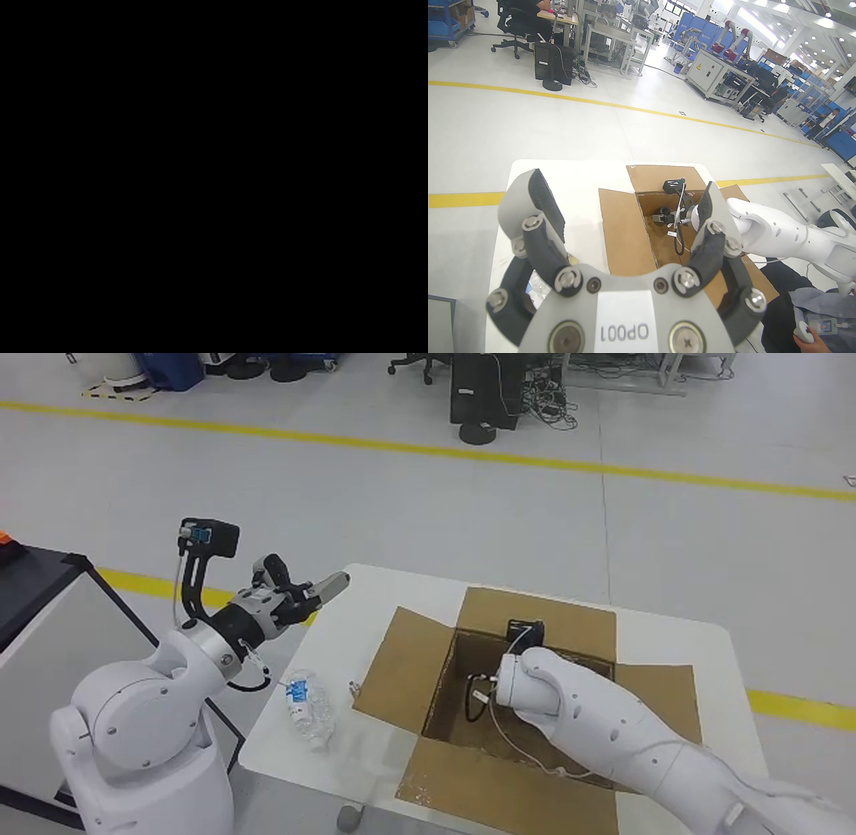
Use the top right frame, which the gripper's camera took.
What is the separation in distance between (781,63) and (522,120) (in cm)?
917.3

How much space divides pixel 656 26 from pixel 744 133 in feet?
18.281

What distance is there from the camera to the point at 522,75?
2.084m

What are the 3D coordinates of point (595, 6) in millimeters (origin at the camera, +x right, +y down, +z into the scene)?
(-649, -3032, 2691)

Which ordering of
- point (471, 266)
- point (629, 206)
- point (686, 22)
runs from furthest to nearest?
point (686, 22)
point (471, 266)
point (629, 206)

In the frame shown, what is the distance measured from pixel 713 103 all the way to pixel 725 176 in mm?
3000

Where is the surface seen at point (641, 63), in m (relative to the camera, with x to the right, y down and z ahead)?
(0.222, -2.511, 3.579)

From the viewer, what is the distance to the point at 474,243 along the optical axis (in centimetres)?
84.9

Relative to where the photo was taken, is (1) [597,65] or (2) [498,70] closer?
(2) [498,70]

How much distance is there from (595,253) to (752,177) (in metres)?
2.796

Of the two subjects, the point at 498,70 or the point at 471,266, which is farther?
the point at 498,70

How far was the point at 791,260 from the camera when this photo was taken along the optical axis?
159.8 cm

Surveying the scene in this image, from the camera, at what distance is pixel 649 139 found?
211.0 centimetres

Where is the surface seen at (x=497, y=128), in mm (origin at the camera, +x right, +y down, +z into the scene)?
(-1231, -415, 1404)

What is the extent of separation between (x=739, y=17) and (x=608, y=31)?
6701 mm

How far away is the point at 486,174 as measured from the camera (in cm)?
112.1

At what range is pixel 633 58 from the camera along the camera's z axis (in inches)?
139.66

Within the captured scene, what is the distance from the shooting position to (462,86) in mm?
1583

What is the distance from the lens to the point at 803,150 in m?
4.554

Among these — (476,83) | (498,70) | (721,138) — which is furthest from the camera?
(721,138)

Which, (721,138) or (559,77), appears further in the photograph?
(721,138)

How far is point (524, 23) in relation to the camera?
2.156m

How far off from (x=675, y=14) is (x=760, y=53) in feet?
12.555
